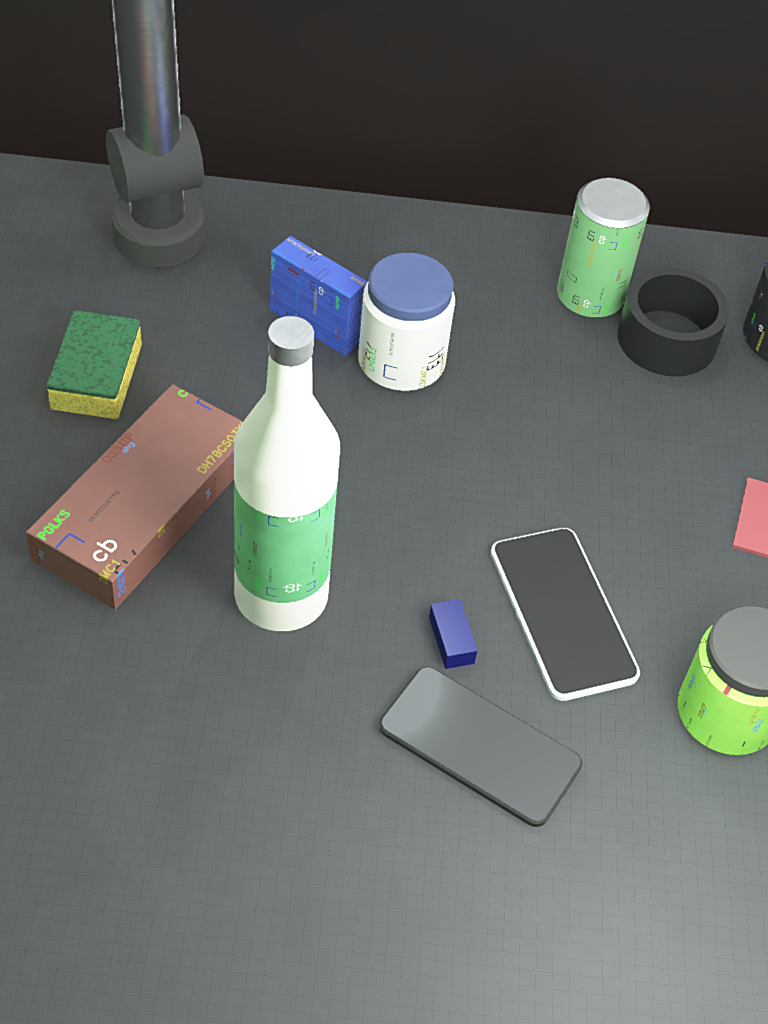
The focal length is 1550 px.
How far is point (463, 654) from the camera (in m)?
1.219
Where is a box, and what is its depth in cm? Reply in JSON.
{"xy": [317, 294], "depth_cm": 139.6}
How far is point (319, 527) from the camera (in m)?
1.150
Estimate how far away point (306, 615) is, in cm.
123.4
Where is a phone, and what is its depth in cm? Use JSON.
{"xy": [564, 614], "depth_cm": 126.1}
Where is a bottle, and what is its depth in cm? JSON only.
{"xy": [285, 490], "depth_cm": 109.8}
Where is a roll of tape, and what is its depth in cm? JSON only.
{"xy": [679, 300], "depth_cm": 148.2}
